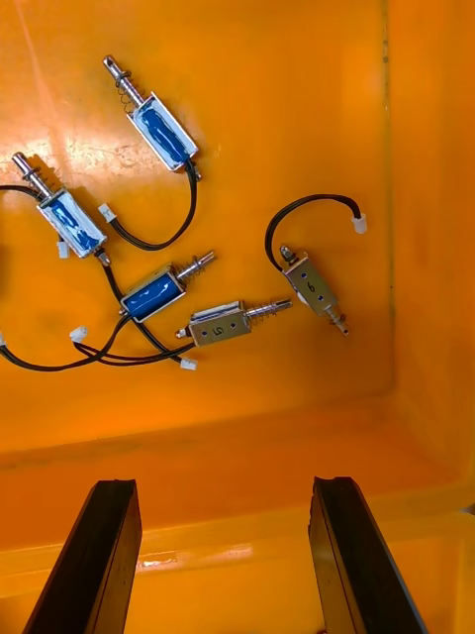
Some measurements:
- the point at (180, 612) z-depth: 0.287 m
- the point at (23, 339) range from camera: 0.211 m
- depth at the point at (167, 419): 0.229 m
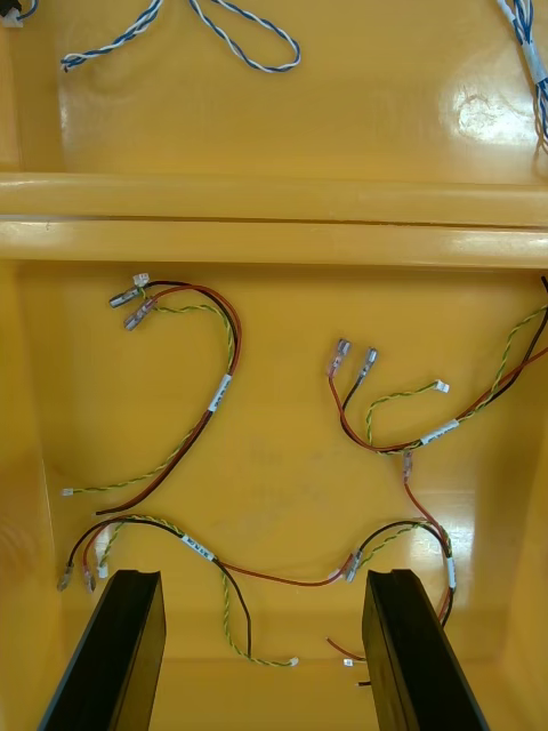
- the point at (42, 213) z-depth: 0.168 m
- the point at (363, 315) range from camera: 0.245 m
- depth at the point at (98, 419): 0.258 m
